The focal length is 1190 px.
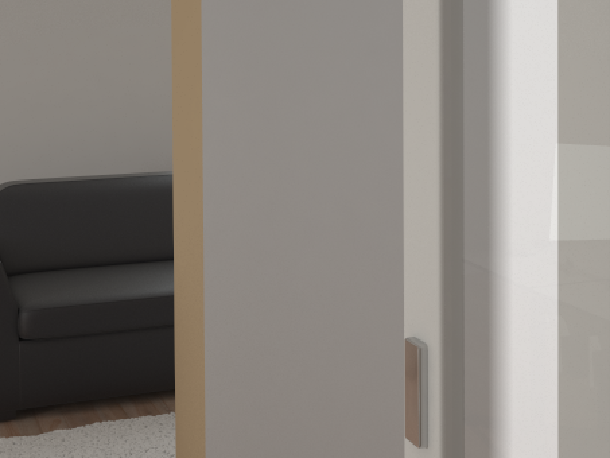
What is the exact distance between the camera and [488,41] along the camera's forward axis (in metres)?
1.60

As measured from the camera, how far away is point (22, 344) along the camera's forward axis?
4865 mm

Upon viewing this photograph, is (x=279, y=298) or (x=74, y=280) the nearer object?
(x=279, y=298)

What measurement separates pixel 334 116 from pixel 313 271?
1.12 feet

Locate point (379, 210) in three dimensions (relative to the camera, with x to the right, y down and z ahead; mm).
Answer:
(167, -42, 2682)

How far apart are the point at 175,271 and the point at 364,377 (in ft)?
1.62

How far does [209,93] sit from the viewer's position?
8.19 feet

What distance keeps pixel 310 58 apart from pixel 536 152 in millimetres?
1123

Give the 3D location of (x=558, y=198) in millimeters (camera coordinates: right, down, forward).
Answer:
(314, -38, 1473)

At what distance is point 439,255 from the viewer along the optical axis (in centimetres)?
175

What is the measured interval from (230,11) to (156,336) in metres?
2.76

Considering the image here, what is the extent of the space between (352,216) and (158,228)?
3.04 metres

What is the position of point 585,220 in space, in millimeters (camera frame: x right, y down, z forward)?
(335, -11, 1423)

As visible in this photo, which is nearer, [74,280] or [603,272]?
[603,272]

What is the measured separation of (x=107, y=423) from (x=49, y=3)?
249cm

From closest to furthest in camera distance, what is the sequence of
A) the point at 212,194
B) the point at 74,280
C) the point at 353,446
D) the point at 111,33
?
the point at 212,194 → the point at 353,446 → the point at 74,280 → the point at 111,33

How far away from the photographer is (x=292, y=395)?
2.68 meters

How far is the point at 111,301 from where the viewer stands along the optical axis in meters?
4.94

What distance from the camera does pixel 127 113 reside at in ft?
21.3

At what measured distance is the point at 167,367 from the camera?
5.09 metres

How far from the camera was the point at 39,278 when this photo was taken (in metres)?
5.27

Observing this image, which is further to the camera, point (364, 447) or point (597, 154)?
point (364, 447)

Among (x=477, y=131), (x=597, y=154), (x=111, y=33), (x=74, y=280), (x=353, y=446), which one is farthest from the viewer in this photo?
(x=111, y=33)
